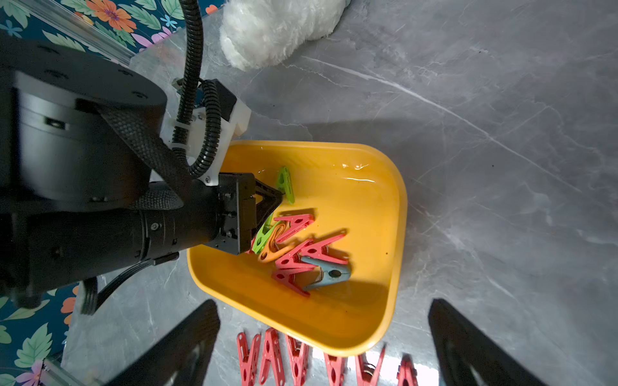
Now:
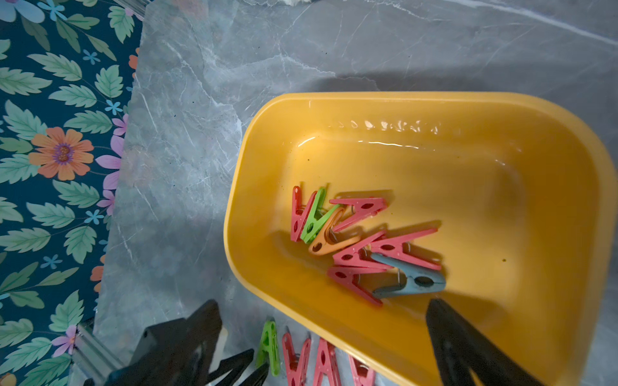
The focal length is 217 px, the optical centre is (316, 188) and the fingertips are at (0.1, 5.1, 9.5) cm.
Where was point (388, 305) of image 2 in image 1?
[313, 295]
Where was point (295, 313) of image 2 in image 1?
[250, 310]
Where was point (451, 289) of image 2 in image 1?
[356, 278]
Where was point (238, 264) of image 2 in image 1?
[203, 278]
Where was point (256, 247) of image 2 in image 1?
[217, 262]
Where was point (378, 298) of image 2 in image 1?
[306, 291]
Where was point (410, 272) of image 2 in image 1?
[326, 268]
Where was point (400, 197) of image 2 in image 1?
[322, 213]
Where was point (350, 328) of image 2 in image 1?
[288, 316]
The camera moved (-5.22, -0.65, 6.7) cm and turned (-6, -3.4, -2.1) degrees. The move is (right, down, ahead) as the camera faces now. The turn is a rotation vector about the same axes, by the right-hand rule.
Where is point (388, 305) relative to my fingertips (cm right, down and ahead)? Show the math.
In image 1: (313, 295)
Lens distortion: small
Corrected for the turn = (313, 295) rotated by (6, 3.4, 2.1) degrees = (322, 268)
Disparity in x = 322 - 388 = -66 px
Pixels from centre = 322 - 316 = 6 px
Depth = (focal length * move right - pixels from centre * move ahead) / disparity = (217 * (-5.22) - 6 * 6.7) / (-66) = (-1132.74 - 40.2) / (-66) = -1172.94 / (-66) = 17.8 cm
Right of the camera ≈ 5.9 cm
Down from the camera ≈ 9.0 cm
From the fingertips = (right, down, depth) - fingertips = (5.9, 9.0, 17.8) - (0.1, 5.1, 9.5) = (5.8, 3.9, 8.3) cm
Between the fingers? no
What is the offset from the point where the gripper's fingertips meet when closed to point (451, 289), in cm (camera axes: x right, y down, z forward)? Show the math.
In image 1: (356, 278)
Lens distortion: small
Corrected for the turn = (356, 278) rotated by (6, 3.4, 2.1) degrees = (365, 255)
Disparity in x = 365 - 451 = -86 px
Pixels from centre = 365 - 316 = 49 px
Depth = (focal length * move right - pixels from centre * move ahead) / disparity = (217 * (-5.22) - 49 * 6.7) / (-86) = (-1132.74 - 328.3) / (-86) = -1461.04 / (-86) = 17.0 cm
Right of the camera ≈ 10.6 cm
Down from the camera ≈ 7.4 cm
From the fingertips = (right, down, depth) - fingertips = (10.6, 7.4, 17.0) - (0.1, 5.1, 9.5) = (10.5, 2.3, 7.5) cm
Between the fingers? no
